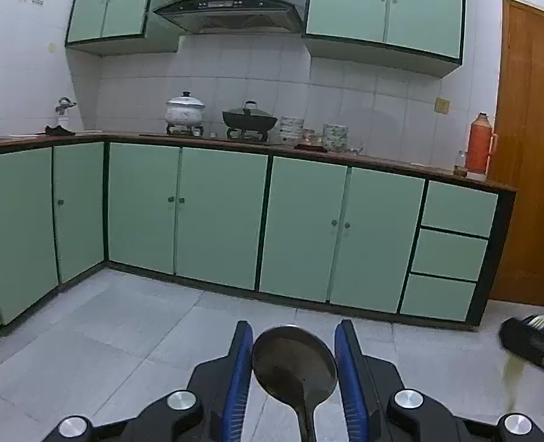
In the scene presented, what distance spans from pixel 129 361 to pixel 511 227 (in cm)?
224.9

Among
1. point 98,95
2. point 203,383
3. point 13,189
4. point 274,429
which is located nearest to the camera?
point 203,383

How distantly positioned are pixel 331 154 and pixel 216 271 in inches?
32.45

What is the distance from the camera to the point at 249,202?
5.723 ft

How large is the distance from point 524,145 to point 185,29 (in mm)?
2245

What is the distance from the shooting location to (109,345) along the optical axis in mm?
1306

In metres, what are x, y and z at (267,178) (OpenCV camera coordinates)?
(-0.021, -0.199, 1.697)

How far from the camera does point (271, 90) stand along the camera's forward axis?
2111 millimetres

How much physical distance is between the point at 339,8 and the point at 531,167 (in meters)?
1.502

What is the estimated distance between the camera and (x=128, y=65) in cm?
225.7

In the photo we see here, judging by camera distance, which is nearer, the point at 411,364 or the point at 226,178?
the point at 411,364

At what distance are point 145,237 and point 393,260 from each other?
1.296 metres

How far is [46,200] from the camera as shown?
1434 millimetres

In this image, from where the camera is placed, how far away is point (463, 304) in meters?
1.623

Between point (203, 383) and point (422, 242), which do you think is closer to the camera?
point (203, 383)

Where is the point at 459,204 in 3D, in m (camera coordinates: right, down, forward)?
(0.857, -0.081, 1.528)

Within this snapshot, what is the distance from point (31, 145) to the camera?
128.3cm

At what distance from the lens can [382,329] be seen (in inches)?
65.45

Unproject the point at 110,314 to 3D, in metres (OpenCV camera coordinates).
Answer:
(-0.749, 0.420, 1.535)

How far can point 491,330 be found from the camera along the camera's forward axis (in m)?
1.680

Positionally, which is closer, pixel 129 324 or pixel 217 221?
pixel 129 324

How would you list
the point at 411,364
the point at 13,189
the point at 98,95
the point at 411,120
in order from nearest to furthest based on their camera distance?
the point at 13,189, the point at 411,364, the point at 411,120, the point at 98,95

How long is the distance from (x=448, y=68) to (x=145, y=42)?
5.622 feet
